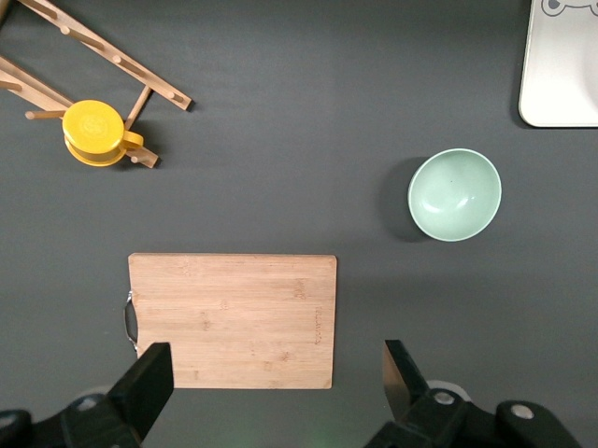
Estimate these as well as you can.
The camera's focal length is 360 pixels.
the cutting board located at (234, 318) vs the yellow dish located at (94, 133) depth delta	156 mm
pixel (65, 390) vs pixel (361, 20) farther	pixel (65, 390)
the yellow dish located at (94, 133) to the pale green bowl located at (455, 195) dist	512 mm
the pale green bowl located at (455, 195) depth value	562 mm
closer: pixel (361, 404) or pixel (468, 152)	pixel (468, 152)
est. distance pixel (361, 404) to the cutting board located at (234, 318)	280 mm
